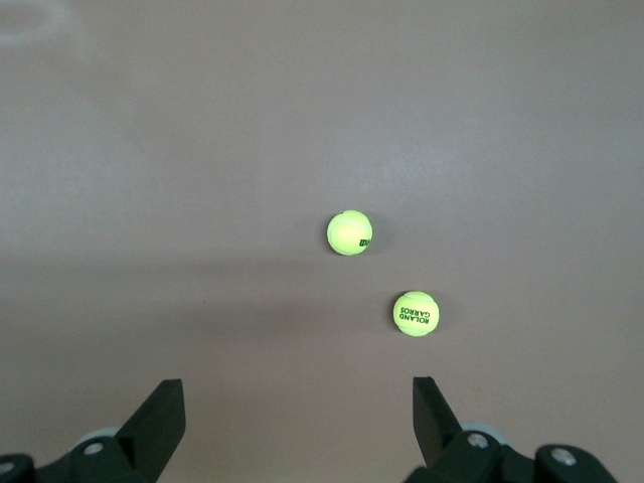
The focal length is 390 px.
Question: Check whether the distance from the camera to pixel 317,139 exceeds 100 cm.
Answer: No

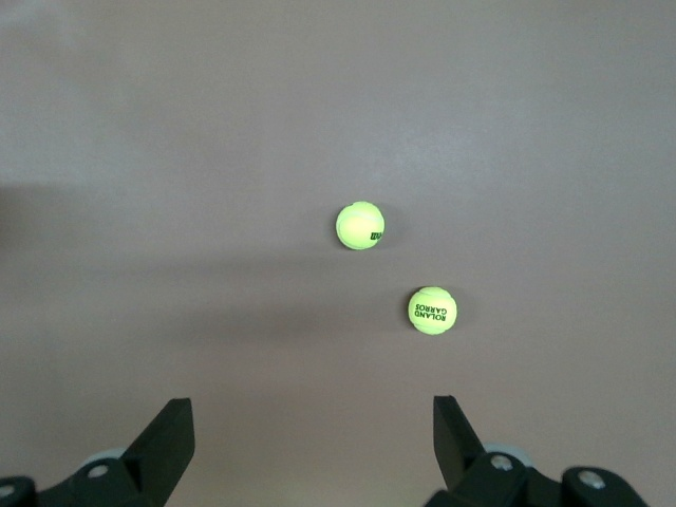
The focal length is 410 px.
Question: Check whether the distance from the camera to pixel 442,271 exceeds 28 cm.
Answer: Yes

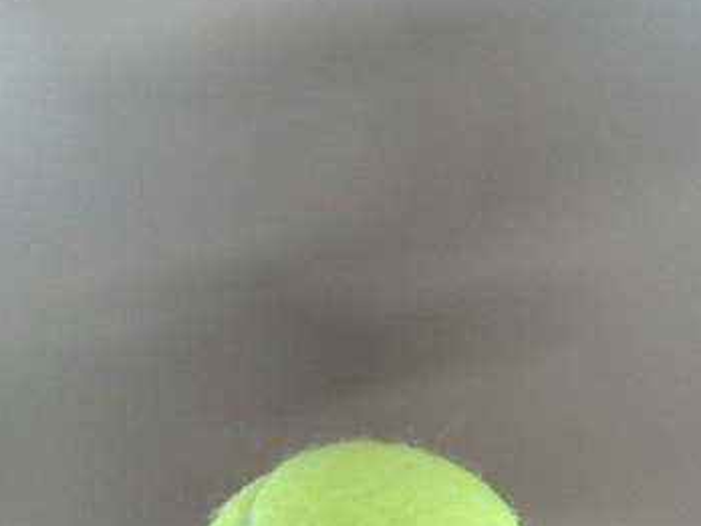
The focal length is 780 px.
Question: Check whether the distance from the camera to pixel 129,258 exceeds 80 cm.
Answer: No

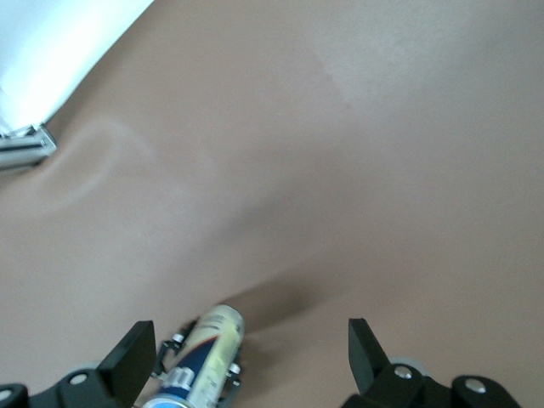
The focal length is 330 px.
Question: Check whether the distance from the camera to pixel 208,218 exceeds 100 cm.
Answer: No

